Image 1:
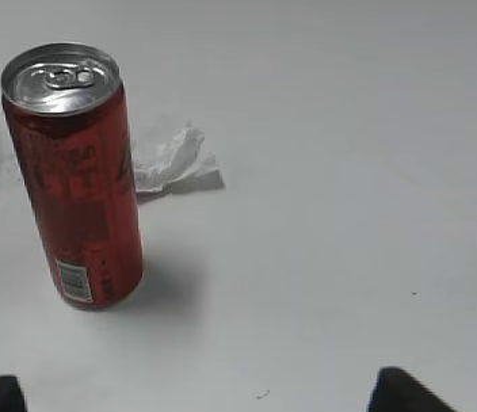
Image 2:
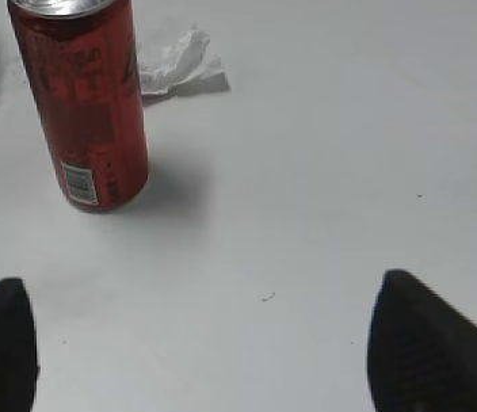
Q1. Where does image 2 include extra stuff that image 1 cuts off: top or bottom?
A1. bottom

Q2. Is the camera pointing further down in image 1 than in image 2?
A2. no

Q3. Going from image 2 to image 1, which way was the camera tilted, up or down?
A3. up

